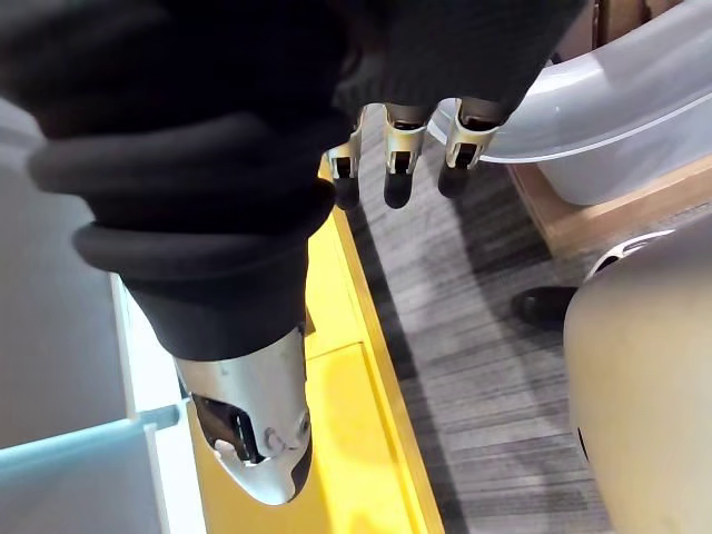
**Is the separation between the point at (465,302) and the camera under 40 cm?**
nope

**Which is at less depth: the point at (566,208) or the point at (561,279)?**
point at (566,208)

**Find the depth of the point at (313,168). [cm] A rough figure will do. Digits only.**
6

